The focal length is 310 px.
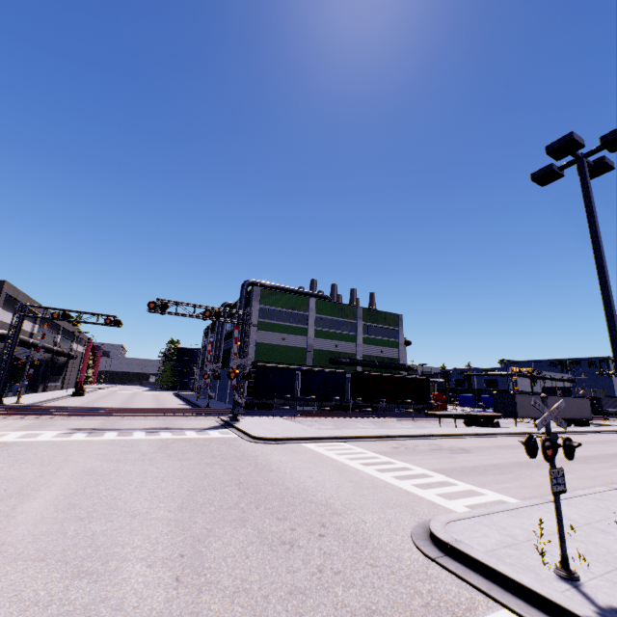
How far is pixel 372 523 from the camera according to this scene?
7574 mm

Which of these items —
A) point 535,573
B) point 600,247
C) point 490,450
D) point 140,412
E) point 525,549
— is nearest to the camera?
point 535,573

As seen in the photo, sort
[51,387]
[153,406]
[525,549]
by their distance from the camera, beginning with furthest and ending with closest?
[51,387] → [153,406] → [525,549]

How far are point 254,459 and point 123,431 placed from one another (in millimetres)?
10046

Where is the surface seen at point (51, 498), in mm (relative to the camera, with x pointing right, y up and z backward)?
(-6627, -4911, -7957)

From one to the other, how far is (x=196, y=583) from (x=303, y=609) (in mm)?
1780

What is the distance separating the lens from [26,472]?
9891 millimetres

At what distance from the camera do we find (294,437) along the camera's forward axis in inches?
706

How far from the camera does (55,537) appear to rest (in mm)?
6102

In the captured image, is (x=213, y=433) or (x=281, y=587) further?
(x=213, y=433)

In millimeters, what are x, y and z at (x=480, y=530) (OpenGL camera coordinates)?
(3815, -4927, -6840)

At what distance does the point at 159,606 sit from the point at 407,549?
184 inches

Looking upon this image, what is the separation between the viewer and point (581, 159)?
9.10 metres

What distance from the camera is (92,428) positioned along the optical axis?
18750 millimetres

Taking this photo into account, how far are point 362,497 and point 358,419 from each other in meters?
23.1

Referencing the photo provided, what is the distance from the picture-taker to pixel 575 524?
24.4 feet

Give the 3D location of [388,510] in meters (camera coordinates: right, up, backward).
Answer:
(2.17, -5.51, -8.42)

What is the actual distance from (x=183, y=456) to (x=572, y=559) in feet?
41.7

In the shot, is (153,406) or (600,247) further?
(153,406)

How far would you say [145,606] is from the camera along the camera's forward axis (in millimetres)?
4383

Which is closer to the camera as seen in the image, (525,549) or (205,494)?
(525,549)

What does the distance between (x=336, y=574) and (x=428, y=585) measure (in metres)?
1.54

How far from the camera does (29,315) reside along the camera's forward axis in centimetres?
2772
